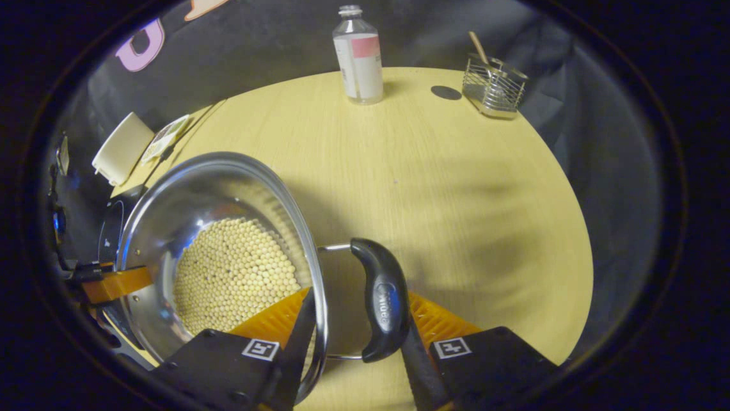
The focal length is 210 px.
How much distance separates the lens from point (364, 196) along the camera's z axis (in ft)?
0.665

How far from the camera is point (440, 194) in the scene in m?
0.197

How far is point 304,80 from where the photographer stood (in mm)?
364

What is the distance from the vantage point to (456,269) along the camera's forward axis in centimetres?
16.0

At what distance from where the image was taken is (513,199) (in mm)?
187

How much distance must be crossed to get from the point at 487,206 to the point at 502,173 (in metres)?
0.062

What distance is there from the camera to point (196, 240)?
18.6 cm

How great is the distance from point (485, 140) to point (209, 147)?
0.448 meters

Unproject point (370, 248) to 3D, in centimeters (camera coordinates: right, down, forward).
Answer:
(0.3, 2.6, 10.7)

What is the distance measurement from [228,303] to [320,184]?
17.5 cm

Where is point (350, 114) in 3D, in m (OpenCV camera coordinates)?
(-0.019, -0.150, 0.274)

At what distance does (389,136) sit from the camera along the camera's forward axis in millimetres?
243

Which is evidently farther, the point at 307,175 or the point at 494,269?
the point at 307,175

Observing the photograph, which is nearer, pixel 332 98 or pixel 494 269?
pixel 494 269

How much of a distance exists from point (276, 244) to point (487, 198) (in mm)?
218

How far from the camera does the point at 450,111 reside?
26.4 cm

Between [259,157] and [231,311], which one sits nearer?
[231,311]

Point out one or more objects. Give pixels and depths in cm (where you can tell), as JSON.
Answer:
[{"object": "wire basket", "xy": [494, 89]}, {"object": "pot", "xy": [199, 184], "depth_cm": 16.1}, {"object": "bottle", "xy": [359, 56], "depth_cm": 19.9}]
